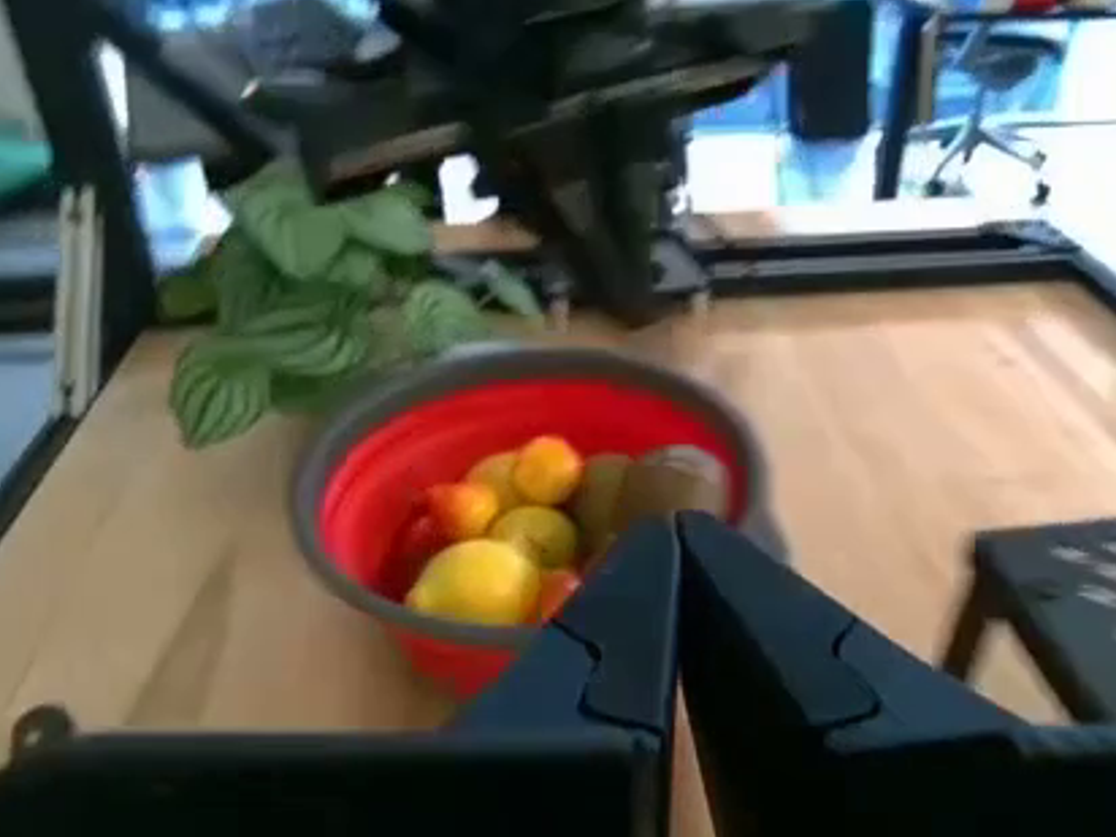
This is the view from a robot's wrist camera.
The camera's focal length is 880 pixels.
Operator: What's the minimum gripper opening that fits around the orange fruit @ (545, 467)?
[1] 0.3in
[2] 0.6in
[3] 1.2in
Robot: [3] 1.2in
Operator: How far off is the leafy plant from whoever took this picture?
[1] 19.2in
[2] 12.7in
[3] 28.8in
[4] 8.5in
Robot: [1] 19.2in
